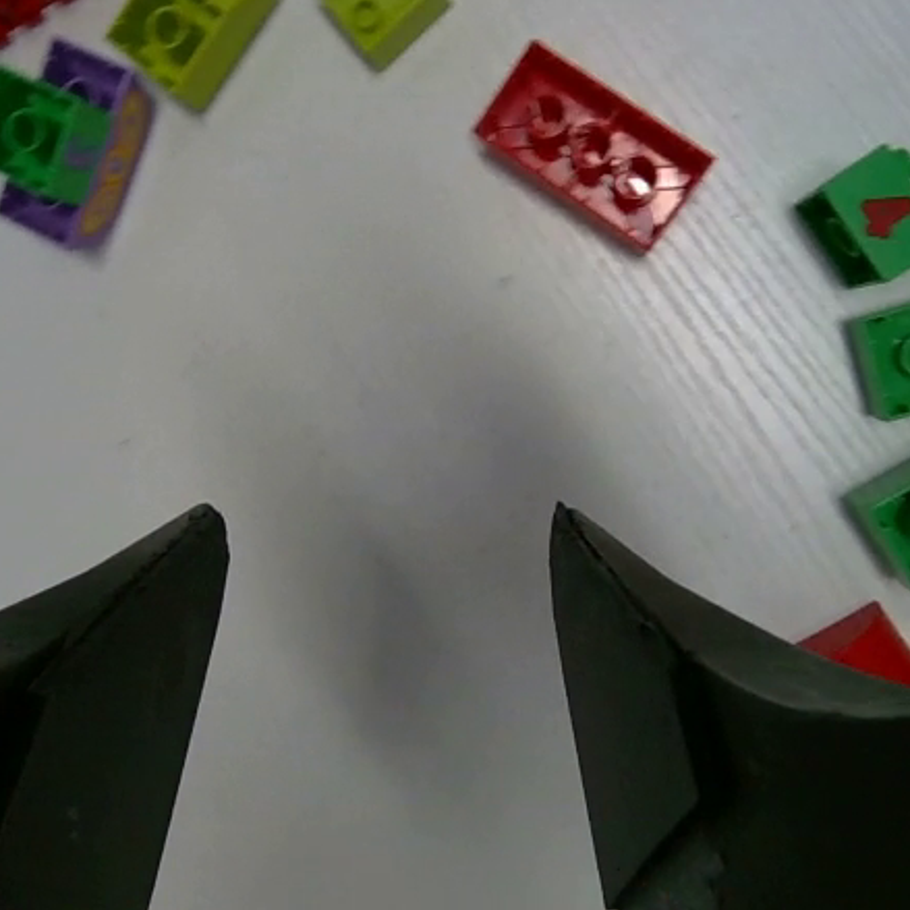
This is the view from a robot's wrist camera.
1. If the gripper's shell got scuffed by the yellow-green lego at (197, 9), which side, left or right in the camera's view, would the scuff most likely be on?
left
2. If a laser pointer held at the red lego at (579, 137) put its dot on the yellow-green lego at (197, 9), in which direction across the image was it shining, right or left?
left
